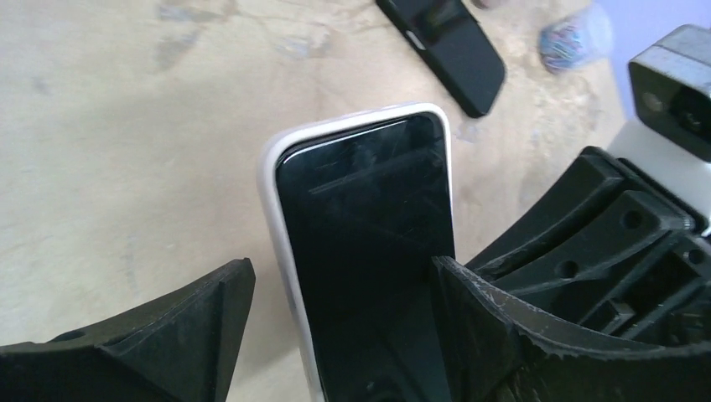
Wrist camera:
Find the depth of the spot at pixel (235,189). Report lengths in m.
Around 0.214 m.

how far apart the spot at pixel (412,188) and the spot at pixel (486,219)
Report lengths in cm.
Around 23.1 cm.

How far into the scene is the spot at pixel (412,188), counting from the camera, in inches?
Around 5.2 in.

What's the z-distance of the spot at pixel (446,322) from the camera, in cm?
Around 12.6 cm.

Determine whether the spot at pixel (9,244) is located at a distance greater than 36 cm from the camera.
No.

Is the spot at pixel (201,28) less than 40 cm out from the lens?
Yes.

